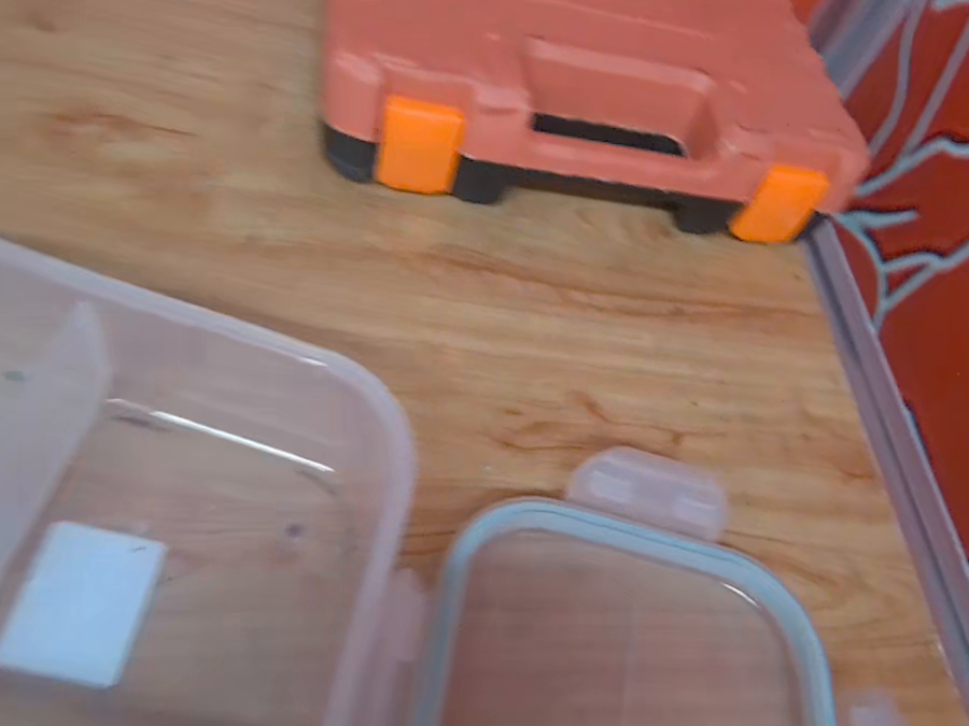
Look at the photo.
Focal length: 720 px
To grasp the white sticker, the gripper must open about four centimetres.
